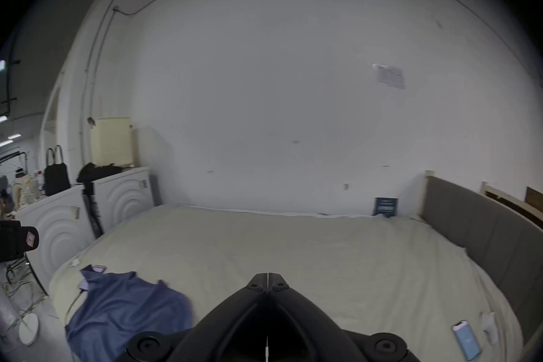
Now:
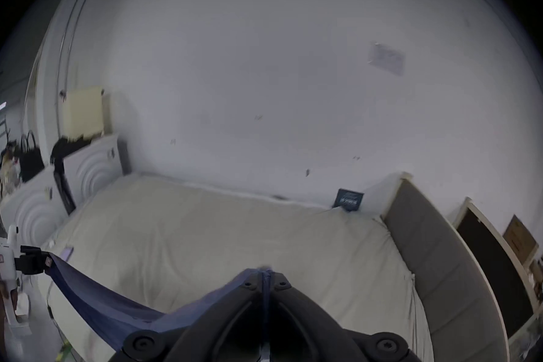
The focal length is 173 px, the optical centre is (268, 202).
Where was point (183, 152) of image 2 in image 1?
[221, 175]
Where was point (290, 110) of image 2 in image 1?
[326, 128]
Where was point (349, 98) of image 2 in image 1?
[373, 113]
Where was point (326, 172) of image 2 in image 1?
[364, 182]
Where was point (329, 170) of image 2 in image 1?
[366, 179]
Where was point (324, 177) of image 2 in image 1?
[362, 187]
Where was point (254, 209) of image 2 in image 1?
[303, 224]
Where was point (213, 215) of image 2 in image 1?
[264, 231]
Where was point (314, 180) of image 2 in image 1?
[354, 191]
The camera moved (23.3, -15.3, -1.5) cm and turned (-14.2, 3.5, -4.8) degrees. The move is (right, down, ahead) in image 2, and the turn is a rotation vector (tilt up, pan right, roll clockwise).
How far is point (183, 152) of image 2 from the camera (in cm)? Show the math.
In image 1: (221, 175)
Lens distortion: too large to triangulate
Estimated depth ~ 111.8 cm
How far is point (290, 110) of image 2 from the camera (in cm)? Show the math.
In image 1: (326, 128)
Lens distortion: too large to triangulate
Estimated depth ~ 89.3 cm
